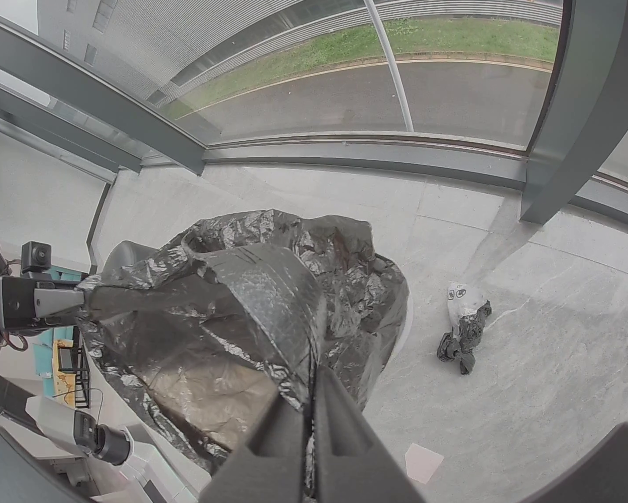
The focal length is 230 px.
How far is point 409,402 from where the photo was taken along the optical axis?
474 mm

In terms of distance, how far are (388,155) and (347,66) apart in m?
0.264

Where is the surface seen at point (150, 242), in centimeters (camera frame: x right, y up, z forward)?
(-108.9, 6.0, 132.0)

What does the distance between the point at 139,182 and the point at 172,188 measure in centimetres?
91.4

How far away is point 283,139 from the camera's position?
80.7cm

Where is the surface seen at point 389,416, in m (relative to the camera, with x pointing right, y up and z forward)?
(0.191, -0.411, 0.486)

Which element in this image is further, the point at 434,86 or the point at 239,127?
the point at 239,127

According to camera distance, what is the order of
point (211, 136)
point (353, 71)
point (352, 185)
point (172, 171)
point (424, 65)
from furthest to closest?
point (172, 171) → point (211, 136) → point (352, 185) → point (353, 71) → point (424, 65)

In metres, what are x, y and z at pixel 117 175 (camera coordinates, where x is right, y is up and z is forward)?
(-2.788, 1.071, 2.511)

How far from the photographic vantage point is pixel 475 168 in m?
0.475

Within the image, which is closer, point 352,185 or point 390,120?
point 390,120

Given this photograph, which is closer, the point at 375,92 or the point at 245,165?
the point at 375,92

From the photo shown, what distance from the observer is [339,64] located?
16.43 inches

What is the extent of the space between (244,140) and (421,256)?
2.800 ft

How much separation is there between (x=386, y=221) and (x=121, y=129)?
1.144 meters

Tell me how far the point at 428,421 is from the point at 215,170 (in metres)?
1.314

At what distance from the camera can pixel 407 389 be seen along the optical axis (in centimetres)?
48.6

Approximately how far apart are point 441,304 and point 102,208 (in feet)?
13.531

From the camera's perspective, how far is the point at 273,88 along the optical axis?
554 millimetres

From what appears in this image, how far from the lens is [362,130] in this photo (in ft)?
2.075

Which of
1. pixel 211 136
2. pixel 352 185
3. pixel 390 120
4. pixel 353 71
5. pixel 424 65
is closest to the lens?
pixel 424 65

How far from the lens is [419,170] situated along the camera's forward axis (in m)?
0.580

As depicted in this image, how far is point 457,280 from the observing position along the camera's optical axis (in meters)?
0.497
